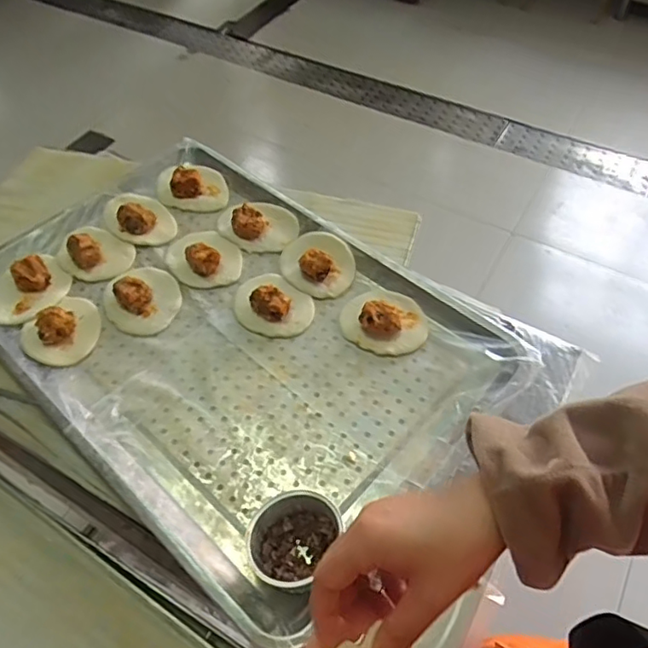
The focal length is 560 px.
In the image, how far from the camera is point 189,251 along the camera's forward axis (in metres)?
0.668

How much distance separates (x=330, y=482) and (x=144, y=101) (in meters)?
2.121

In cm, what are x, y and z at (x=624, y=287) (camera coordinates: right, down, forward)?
(91.2, -11.0, 171.1)

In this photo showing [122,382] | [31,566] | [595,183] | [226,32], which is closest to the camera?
[31,566]

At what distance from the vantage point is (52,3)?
2078mm

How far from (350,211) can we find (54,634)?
0.566 m

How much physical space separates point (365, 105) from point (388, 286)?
5.087 ft

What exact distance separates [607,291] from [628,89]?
1.265 m

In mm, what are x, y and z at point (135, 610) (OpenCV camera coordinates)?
(-169, 257, 506)

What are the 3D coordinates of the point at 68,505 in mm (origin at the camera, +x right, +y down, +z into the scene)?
(-286, 203, 632)

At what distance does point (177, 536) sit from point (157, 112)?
2.112 meters

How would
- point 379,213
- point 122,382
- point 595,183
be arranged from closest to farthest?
point 122,382
point 379,213
point 595,183

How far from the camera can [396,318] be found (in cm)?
62.1

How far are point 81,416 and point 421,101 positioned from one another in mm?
1761

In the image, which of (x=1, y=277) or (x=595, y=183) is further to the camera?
(x=595, y=183)

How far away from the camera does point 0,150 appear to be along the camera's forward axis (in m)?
2.304

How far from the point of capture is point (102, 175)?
0.764m

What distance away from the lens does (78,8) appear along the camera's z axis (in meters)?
2.110

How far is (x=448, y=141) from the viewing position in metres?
2.003

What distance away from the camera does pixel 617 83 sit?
242.9 cm

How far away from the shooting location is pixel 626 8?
220.0 cm

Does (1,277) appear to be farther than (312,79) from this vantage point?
No
